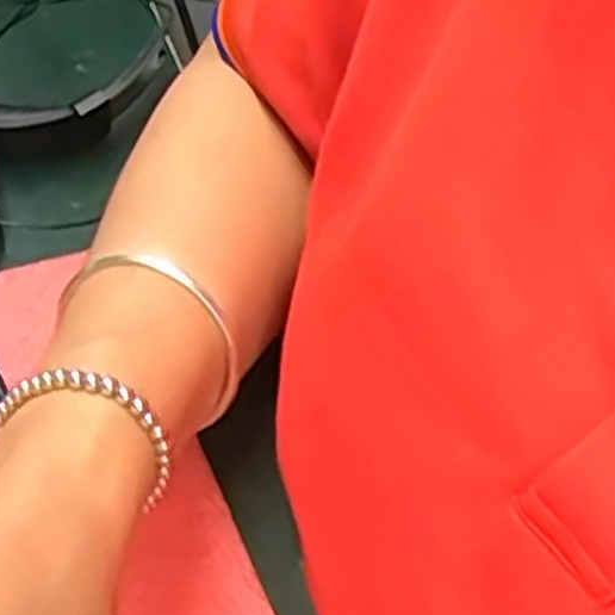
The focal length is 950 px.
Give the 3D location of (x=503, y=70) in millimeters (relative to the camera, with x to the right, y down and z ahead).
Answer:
(43, -53, 225)

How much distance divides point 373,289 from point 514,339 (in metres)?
0.04

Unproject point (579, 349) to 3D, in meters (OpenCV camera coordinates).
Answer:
(0.057, 0.009, 0.215)

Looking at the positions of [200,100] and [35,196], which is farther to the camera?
[35,196]

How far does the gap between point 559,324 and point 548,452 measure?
2.8 cm

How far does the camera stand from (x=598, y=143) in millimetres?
210

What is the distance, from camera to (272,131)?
0.32 m

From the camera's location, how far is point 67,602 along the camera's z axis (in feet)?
0.64

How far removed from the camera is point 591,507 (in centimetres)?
21.1

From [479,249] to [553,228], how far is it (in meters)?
0.02

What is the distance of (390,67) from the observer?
25.6 centimetres

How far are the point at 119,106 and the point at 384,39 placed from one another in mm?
201

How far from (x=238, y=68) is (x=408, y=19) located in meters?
0.10

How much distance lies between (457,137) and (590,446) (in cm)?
7.7

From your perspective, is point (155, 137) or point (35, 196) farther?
point (35, 196)

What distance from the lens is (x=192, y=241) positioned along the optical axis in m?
0.29

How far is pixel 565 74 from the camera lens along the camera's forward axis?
0.21 m

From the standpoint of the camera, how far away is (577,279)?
0.706ft

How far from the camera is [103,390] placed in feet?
0.77

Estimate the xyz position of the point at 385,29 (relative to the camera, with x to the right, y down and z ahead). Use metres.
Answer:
(0.019, -0.072, 0.255)
